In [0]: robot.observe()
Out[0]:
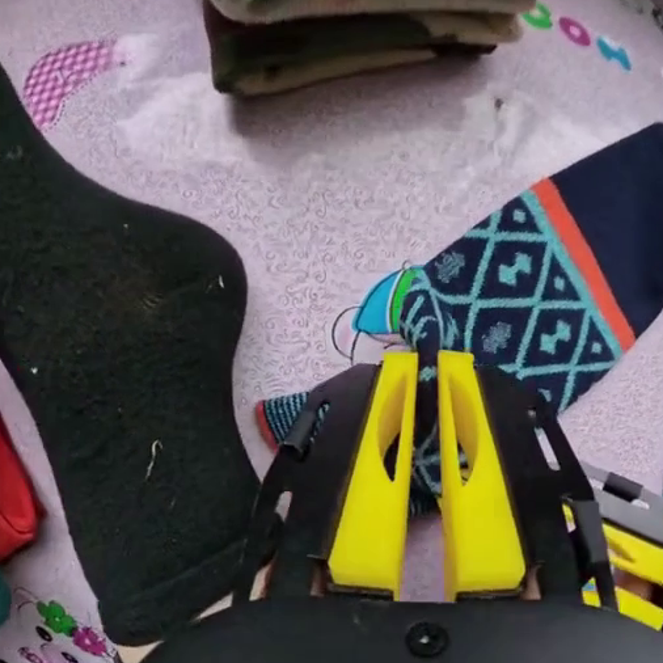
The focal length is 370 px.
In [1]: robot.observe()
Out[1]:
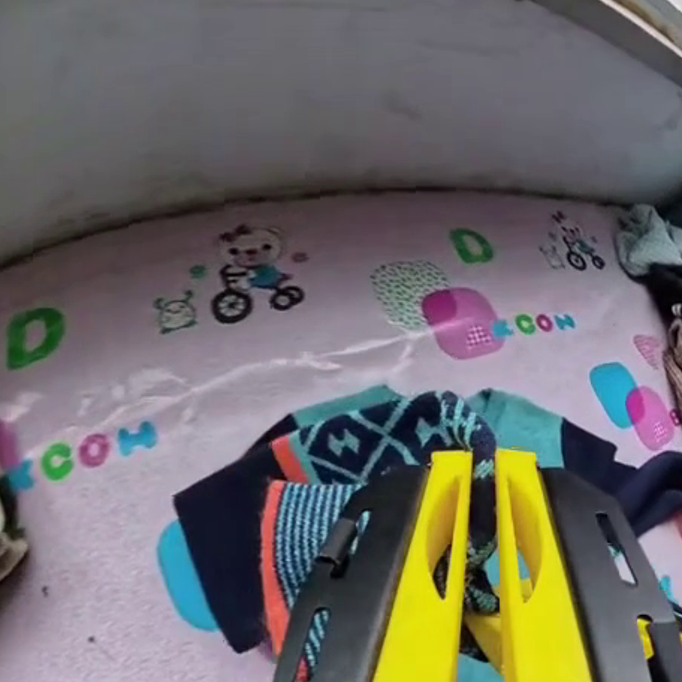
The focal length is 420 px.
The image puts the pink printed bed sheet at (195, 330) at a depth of 59.6 centimetres.
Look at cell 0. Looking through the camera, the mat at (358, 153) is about 23.7 centimetres away.
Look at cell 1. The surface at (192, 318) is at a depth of 60.5 centimetres.
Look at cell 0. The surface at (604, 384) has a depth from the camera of 25.2 centimetres.
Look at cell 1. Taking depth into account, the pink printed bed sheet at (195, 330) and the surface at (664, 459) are 79.2 centimetres apart.
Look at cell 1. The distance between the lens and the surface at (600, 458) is 56.2 centimetres.
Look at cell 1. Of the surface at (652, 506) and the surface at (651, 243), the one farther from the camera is the surface at (651, 243).
